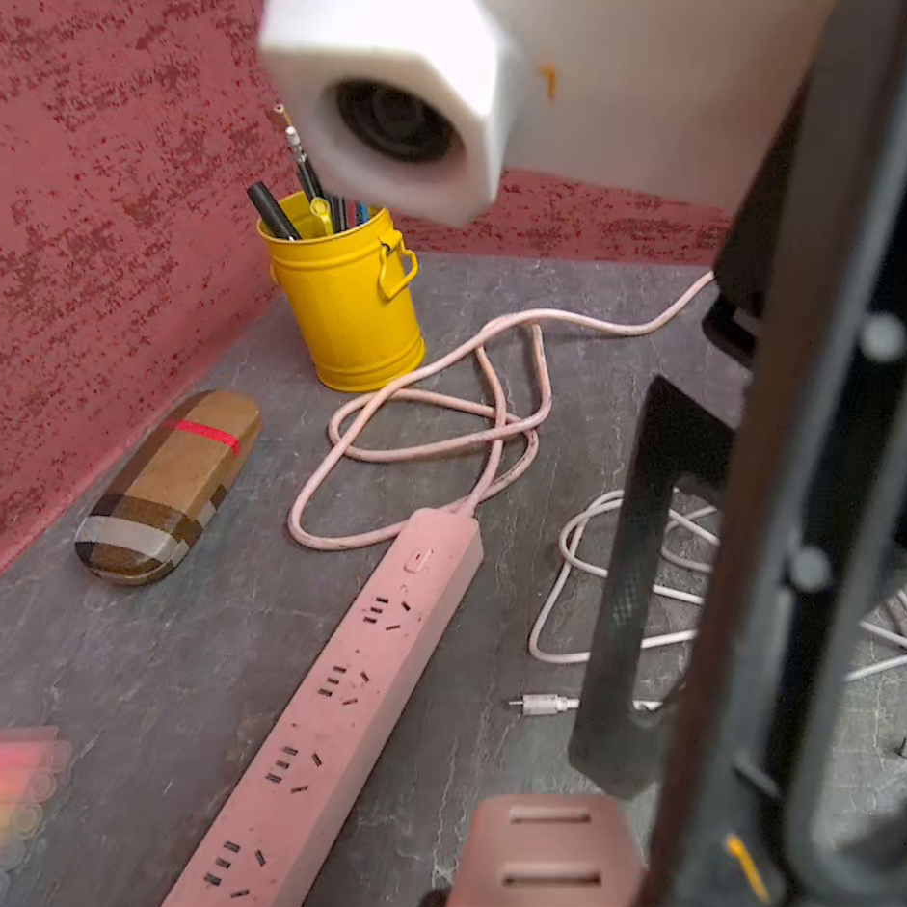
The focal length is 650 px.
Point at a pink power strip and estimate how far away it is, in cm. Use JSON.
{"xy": [230, 906], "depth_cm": 25.8}
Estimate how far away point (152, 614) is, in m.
0.398
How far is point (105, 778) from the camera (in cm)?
33.1
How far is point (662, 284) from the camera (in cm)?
58.4
